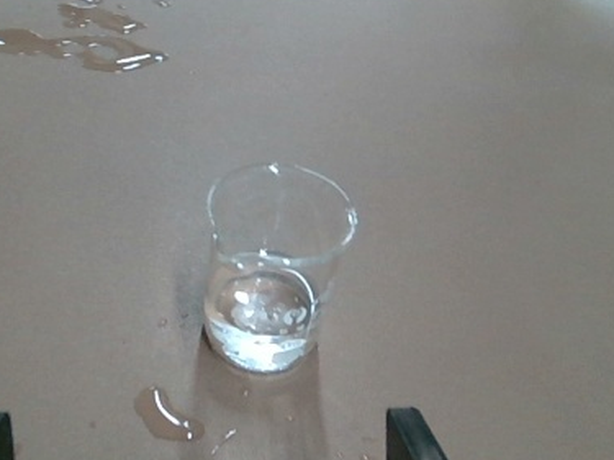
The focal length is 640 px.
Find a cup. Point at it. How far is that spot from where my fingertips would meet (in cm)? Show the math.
Where the fingertips would meet: pixel (202, 418), depth ≈ 16.4 cm
Cup: pixel (279, 284), depth ≈ 26.7 cm
Ahead = object depth - fingertip depth = 26.7 - 16.4 = 10.3 cm
Right of the fingertips ≈ 2.5 cm
Down from the fingertips ≈ -1.9 cm
Total distance = sqrt(ahead^2 + right^2 + down^2) = sqrt(10.3^2 + 2.5^2 + (-1.9)^2) = 10.8 cm
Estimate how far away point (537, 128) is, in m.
0.395
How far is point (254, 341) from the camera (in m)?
0.233
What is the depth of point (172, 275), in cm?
27.2
